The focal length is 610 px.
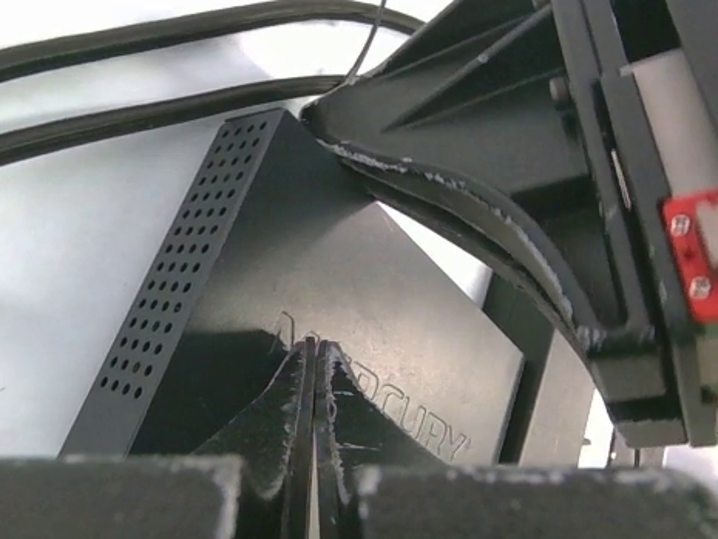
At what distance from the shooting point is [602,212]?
10.5cm

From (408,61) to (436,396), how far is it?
0.359ft

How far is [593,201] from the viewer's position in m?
0.116

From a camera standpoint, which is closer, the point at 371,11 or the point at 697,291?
the point at 697,291

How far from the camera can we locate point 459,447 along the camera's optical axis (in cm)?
21.9

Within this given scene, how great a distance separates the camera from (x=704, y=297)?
85 mm

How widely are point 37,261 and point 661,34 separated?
0.447 ft

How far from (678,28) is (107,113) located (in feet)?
0.384

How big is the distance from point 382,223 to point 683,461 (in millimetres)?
530

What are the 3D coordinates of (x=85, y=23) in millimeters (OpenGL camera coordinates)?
(-64, 57, -137)

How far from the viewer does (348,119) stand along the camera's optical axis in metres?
0.160

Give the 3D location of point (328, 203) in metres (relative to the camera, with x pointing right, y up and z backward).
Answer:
(-0.009, 0.018, -0.165)

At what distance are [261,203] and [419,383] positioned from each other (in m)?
0.087

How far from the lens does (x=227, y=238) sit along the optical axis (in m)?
0.137

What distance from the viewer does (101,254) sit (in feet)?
0.463

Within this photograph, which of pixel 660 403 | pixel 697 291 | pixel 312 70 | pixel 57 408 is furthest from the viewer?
pixel 312 70

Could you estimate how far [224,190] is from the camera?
0.482 ft

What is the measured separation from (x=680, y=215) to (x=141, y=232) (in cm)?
11.8

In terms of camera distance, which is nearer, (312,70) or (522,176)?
(522,176)

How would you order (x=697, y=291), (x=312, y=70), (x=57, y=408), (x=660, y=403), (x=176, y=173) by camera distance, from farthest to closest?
(x=312, y=70)
(x=176, y=173)
(x=57, y=408)
(x=660, y=403)
(x=697, y=291)

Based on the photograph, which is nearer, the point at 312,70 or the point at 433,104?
the point at 433,104

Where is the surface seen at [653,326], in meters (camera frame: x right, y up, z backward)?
(0.044, -0.009, -0.094)

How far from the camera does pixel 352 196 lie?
17.3 centimetres
